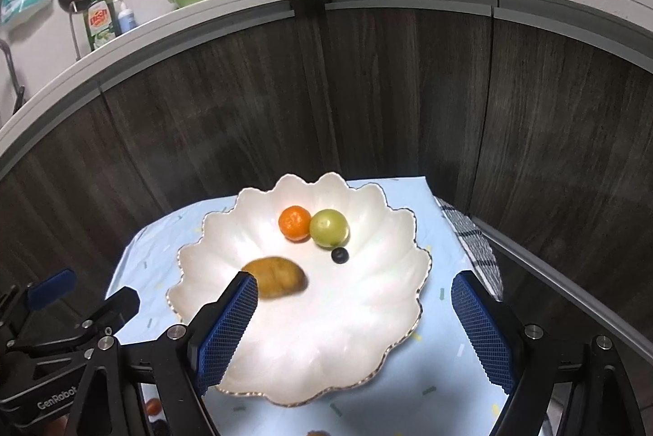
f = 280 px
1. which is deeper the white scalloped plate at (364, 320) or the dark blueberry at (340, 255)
The dark blueberry.
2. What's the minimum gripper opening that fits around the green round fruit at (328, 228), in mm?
roughly 49 millimeters
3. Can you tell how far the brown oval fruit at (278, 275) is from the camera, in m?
Approximately 0.29 meters.
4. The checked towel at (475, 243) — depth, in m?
0.34 meters, roughly.
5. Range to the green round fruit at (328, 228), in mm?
Close to 331 millimeters.
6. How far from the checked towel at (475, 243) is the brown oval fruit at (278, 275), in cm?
Looks like 25 centimeters.
